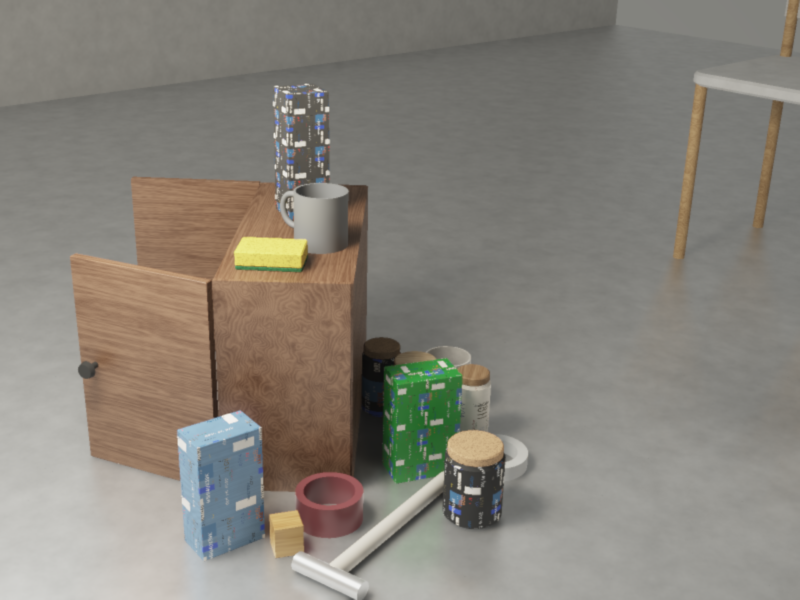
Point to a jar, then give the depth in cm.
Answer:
(373, 372), 180.2 cm

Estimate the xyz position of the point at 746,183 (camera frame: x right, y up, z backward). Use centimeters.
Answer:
(107.4, 36.1, -325.3)

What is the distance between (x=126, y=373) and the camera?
5.239 feet

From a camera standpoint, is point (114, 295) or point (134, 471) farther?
point (134, 471)

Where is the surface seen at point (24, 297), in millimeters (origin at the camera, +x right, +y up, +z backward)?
(-820, 5, -2293)

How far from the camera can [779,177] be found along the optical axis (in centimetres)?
332.5

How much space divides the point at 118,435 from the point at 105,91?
9.562 ft

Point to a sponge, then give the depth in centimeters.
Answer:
(271,254), 150.9 centimeters

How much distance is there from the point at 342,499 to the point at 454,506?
6.86 inches

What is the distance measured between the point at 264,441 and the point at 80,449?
34.7 cm

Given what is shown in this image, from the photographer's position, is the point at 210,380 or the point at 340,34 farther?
the point at 340,34

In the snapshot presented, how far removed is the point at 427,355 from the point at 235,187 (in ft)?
1.603

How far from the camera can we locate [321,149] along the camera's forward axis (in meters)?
1.709

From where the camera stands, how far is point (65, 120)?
3808mm

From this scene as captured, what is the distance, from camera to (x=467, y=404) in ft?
5.651

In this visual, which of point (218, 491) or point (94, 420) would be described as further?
point (94, 420)

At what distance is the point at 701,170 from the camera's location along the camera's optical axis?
338.0 centimetres

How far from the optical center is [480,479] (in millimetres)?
1497

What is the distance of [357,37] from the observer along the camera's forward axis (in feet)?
16.628
